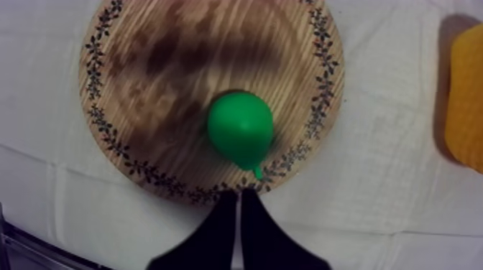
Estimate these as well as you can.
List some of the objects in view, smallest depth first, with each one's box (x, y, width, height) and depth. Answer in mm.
- green toy pear: [208, 92, 66, 88]; 248 mm
- yellow object: [445, 24, 38, 149]; 271 mm
- round wooden plate: [79, 0, 265, 205]; 289 mm

